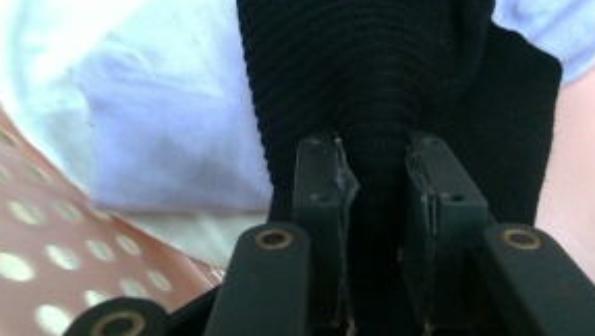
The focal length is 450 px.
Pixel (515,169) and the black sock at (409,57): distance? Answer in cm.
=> 4.6 cm
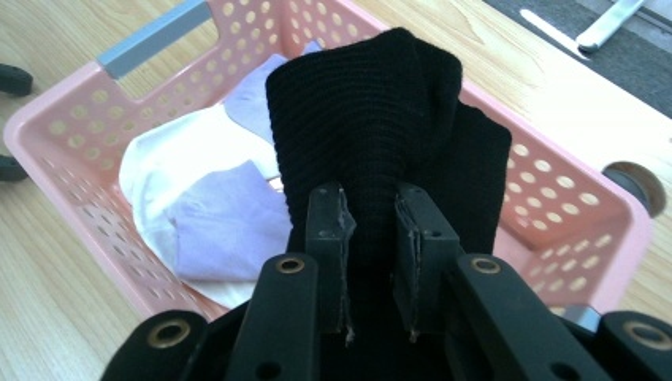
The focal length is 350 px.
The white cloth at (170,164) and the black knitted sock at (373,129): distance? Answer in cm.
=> 20.6 cm
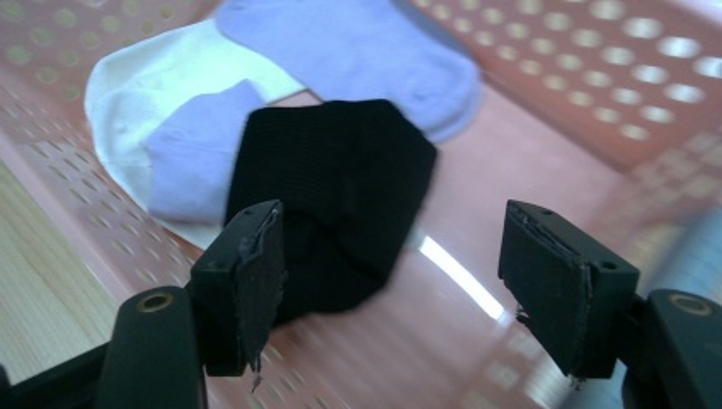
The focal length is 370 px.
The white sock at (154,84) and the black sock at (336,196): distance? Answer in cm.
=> 14.8 cm
